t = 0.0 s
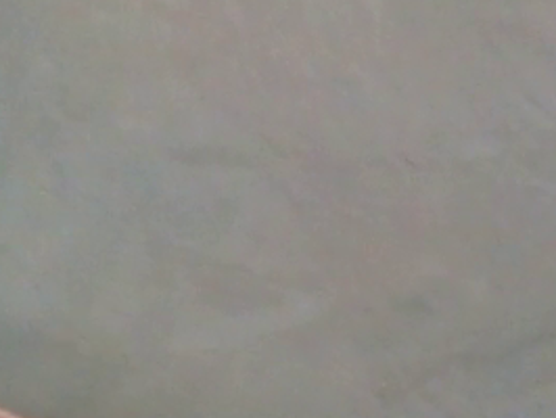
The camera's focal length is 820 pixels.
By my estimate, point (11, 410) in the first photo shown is 12.7 in from the camera.
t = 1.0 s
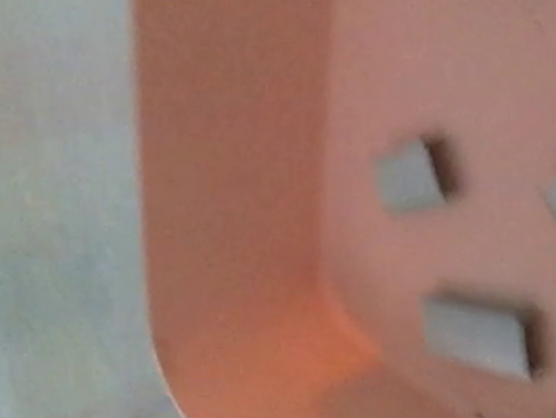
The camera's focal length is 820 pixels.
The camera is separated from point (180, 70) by 6.4 in.
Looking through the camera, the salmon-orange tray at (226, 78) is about 6.6 in away.
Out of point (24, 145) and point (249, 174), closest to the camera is point (249, 174).
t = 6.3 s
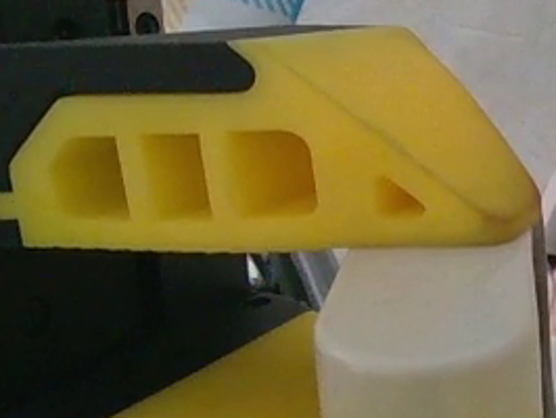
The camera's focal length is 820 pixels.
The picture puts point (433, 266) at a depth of 3.5 in.
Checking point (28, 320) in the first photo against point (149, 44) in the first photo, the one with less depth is point (28, 320) in the first photo.
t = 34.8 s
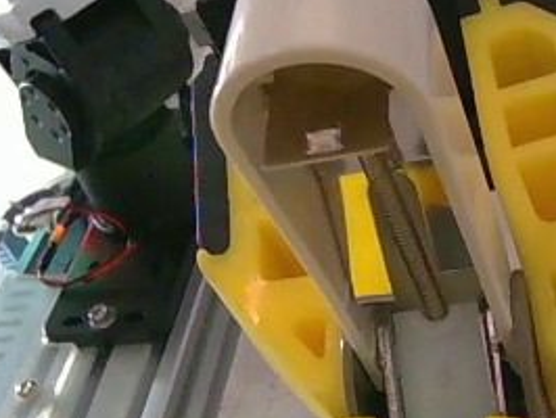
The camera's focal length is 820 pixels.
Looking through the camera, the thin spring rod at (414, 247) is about 4.0 in away.
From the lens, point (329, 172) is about 3.7 in away.
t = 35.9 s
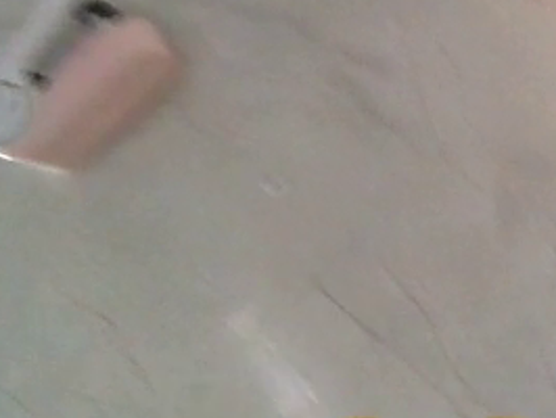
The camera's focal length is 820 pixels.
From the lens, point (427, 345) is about 8.3 in away.
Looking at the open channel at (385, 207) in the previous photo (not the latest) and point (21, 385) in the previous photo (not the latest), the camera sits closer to the open channel at (385, 207) in the previous photo (not the latest).
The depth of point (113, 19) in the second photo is 10.3 in.
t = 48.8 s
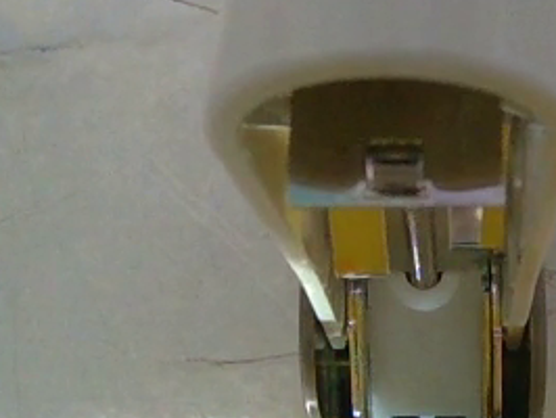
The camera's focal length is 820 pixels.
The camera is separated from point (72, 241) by 4.8 in.
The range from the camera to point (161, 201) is 4.7 in.
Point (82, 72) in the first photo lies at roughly 16.3 in from the camera.
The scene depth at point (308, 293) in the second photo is 8.0 in.
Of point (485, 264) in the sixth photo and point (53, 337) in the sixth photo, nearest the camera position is point (485, 264) in the sixth photo.
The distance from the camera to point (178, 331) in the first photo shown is 12.4 in.
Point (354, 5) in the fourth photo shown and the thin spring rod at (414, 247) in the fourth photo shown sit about 1.4 in from each other.
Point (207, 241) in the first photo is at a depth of 13.1 in.
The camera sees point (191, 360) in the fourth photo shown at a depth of 17.0 in.
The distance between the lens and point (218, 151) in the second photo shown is 6.8 in.
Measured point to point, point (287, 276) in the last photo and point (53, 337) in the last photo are 1.4 in apart.
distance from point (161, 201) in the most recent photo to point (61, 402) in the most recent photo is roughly 1.3 in
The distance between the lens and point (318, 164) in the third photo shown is 3.8 in.
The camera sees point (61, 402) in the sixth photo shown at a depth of 5.0 in.
